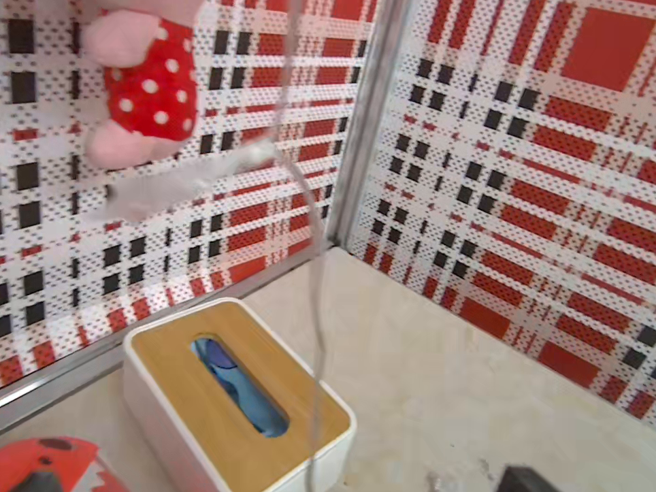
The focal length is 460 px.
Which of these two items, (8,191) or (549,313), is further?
(549,313)

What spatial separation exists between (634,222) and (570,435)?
242 millimetres

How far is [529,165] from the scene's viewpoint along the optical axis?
619 millimetres

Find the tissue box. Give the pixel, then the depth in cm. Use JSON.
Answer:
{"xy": [183, 368], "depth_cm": 36.9}

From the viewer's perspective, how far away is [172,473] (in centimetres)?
34.5

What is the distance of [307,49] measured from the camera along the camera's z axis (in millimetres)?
551

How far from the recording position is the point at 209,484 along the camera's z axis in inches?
11.96

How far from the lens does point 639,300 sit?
0.597 meters

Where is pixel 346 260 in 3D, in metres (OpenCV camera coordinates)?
(0.025, 0.019, 0.695)

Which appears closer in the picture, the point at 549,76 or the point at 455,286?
the point at 549,76

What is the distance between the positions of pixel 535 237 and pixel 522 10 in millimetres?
265

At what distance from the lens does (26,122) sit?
32.3 centimetres

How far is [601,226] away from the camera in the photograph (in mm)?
595

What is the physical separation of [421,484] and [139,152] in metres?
0.343

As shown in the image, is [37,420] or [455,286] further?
[455,286]

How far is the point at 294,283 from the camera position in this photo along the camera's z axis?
61.5cm

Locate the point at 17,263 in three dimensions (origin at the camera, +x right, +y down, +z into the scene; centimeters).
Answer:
(-27.0, 1.4, 37.1)

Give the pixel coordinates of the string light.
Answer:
(314, 395)

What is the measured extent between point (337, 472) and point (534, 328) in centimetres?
41.0
